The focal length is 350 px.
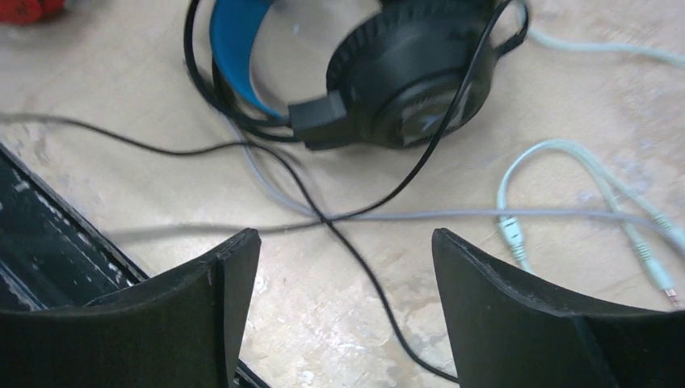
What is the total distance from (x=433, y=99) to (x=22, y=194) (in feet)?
1.125

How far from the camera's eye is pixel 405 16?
18.2cm

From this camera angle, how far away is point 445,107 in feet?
0.669

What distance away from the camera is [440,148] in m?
0.266

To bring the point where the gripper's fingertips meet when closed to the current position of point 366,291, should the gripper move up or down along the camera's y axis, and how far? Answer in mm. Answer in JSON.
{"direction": "down", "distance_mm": 52}

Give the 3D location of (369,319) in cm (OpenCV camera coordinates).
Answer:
(1.5, 8.7, 25.6)

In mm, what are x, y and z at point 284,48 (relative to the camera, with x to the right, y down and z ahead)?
(-53, -125, 289)

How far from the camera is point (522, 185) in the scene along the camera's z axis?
0.840 feet

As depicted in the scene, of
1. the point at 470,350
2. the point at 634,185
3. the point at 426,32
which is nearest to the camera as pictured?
the point at 470,350

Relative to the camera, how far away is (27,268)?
0.930 ft

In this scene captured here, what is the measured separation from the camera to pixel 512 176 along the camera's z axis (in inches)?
10.14

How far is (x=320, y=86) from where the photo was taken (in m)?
0.282

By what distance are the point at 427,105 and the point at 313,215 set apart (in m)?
0.121

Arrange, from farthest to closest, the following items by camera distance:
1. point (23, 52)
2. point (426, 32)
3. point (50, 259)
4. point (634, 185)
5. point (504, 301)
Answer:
1. point (23, 52)
2. point (50, 259)
3. point (634, 185)
4. point (426, 32)
5. point (504, 301)

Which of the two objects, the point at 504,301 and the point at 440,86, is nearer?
the point at 504,301

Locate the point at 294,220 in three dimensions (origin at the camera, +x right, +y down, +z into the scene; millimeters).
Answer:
(-42, 16, 270)

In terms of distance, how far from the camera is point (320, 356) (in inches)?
10.08

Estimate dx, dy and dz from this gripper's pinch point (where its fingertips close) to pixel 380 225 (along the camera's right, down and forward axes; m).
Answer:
(0.025, 0.004, 0.114)

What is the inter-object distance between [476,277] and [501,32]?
0.245 meters

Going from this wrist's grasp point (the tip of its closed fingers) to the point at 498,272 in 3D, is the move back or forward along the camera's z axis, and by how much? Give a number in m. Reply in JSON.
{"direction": "back", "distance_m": 0.054}

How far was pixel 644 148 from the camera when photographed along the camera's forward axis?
251mm

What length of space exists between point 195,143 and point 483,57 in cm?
22.4

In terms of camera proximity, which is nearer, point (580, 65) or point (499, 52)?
point (499, 52)

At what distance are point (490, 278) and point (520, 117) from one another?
211 millimetres

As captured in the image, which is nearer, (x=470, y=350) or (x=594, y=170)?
(x=470, y=350)

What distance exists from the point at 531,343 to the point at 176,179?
0.928 ft

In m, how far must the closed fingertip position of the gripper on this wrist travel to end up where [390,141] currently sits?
0.094
